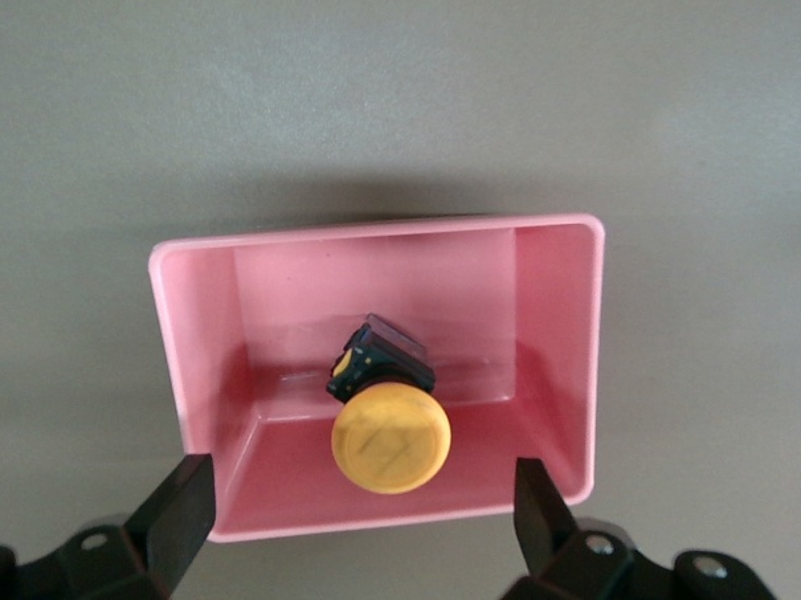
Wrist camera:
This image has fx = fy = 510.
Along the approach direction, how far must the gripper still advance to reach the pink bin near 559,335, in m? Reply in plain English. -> Depth-wise, along the approach, the pink bin near 559,335 lies in front of the fingers by 0.041 m.
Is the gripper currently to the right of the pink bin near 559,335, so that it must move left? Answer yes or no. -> No
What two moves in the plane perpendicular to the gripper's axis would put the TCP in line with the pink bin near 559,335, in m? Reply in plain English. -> Aligning the claw with the pink bin near 559,335 in the gripper's own frame takes 0.073 m to the right and 0.035 m up.
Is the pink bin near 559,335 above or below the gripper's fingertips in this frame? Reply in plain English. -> In the frame, the pink bin near 559,335 is above the gripper's fingertips.
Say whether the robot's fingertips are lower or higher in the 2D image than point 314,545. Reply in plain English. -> The robot's fingertips are higher in the 2D image.
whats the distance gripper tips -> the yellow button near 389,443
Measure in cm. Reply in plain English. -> Right now, the yellow button near 389,443 is 1.1 cm from the gripper tips.
